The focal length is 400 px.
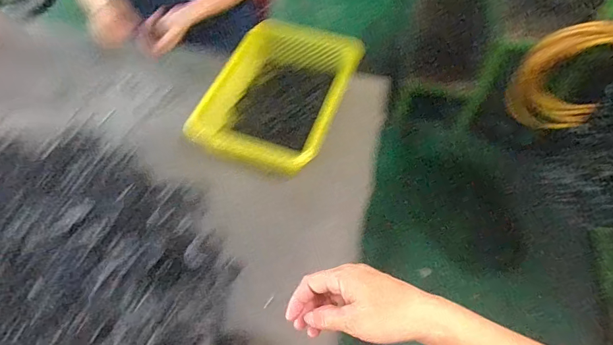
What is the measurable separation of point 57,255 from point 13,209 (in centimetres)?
15.8

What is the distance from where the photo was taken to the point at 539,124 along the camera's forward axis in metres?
1.432

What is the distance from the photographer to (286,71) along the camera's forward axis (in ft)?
3.104

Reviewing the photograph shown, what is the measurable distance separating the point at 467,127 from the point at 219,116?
1.093 metres

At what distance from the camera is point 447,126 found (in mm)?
1610

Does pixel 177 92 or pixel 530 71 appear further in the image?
pixel 530 71

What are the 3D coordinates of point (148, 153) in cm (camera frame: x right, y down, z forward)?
(-35.5, -4.2, 88.9)

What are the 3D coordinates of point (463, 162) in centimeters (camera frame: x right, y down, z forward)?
(63.2, -4.1, 159.9)

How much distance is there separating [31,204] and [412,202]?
128.3 cm

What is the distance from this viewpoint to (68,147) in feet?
2.816

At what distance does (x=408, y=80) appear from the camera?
1.645 meters

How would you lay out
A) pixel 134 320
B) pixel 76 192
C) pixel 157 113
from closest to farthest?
pixel 134 320, pixel 76 192, pixel 157 113

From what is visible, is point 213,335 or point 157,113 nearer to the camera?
point 213,335

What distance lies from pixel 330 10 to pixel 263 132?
144.6 cm

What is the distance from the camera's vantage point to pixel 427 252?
4.957 feet

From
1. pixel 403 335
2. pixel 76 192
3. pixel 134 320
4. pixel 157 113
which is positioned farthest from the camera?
pixel 157 113

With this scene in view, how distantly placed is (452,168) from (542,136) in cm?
34.0

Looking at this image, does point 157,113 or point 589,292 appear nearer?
point 157,113

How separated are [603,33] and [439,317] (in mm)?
1282

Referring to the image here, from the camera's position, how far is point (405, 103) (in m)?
1.682

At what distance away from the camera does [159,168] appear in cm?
88.4

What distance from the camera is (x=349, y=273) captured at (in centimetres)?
33.0

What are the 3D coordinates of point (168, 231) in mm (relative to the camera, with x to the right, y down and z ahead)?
(-252, 107, 721)
